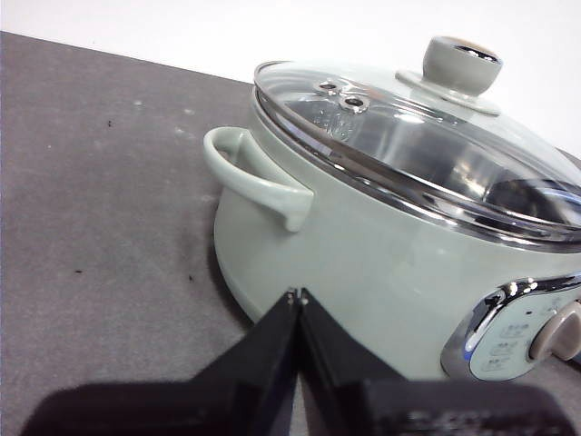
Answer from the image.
1. How far away does the steamer at 362,263 sit from the point where this was shot?
20 centimeters.
2. I want to know how far the spot at 45,196 is from the camera.
33 centimeters.
3. Estimate the camera's range to the spot at 453,103.
26 centimeters.
4. Camera-to-spot at 111,117 range?
48 centimeters.
5. What's the range from the camera to the spot at 155,120?
50 centimeters.
6. Looking at this photo, what's the depth of the spot at 255,54?
73 centimeters.
7. From this vantage point, how far off is the spot at 177,237?
33 centimeters.
